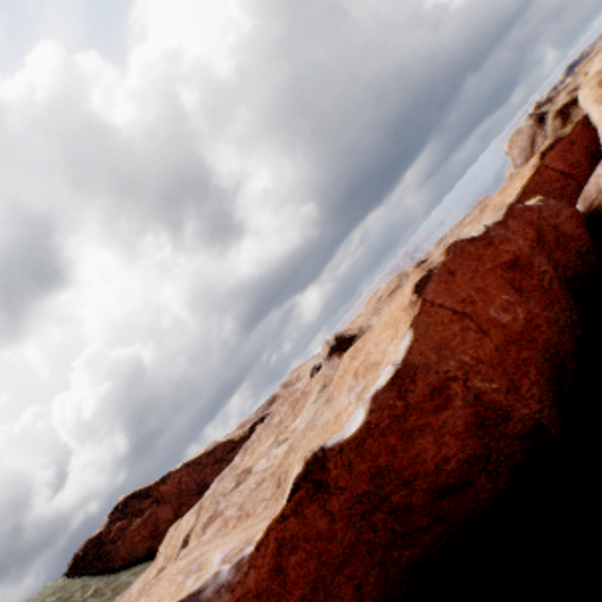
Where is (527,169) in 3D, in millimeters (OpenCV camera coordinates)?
(18217, -10162, 55935)

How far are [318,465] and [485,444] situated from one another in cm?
700

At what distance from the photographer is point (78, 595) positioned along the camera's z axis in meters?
55.2

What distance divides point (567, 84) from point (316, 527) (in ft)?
253

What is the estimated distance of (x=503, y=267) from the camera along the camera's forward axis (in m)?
30.3

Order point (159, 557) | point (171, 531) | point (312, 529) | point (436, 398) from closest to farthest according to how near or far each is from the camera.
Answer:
point (312, 529) → point (436, 398) → point (159, 557) → point (171, 531)

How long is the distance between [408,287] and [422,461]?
8091 millimetres

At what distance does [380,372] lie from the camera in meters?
24.6

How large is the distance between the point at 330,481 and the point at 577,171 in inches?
1580

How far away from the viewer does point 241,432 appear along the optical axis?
72.5m

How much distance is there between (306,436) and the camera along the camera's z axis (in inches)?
1153

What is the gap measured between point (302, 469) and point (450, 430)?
574cm

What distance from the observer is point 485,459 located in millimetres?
24461

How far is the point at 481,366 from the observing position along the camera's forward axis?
25.0 m

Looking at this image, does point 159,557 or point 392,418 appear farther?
point 159,557

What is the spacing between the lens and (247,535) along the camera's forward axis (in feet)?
72.1

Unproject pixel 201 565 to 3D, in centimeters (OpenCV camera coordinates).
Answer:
(-359, 958, 2159)

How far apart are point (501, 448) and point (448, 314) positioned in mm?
5586

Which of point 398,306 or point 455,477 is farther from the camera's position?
point 398,306

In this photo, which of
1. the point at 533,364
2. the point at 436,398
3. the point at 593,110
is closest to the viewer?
the point at 436,398

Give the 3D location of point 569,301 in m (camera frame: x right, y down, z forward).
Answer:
(13.60, 0.31, 34.33)

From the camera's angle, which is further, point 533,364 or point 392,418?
point 533,364

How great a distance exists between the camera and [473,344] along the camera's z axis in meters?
25.4
